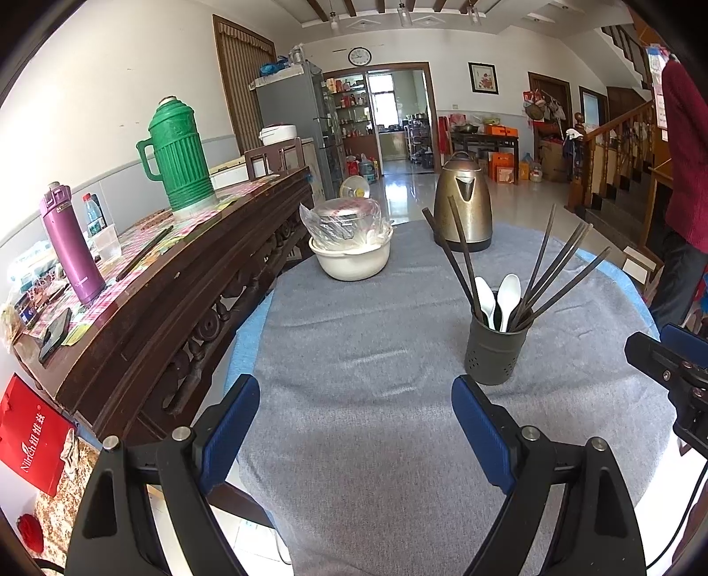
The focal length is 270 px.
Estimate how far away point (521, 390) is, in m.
0.300
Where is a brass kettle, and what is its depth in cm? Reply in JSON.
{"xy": [460, 180], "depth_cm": 52.5}
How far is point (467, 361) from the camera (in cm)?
33.5
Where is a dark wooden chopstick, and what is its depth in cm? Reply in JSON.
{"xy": [155, 240], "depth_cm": 44.7}
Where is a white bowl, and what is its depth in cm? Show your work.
Location: (345, 266)
Edges: (318, 259), (388, 258)
Span in the image = sqrt((388 - 318)**2 + (259 - 258)**2) = 70 px
Real span ~ 14.8 cm
Depth = focal length * real span / span in the image = 270 * 14.8 / 70 = 57.1 cm
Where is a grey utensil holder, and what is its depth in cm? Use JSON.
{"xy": [492, 352], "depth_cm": 28.7}
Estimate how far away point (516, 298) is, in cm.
29.1
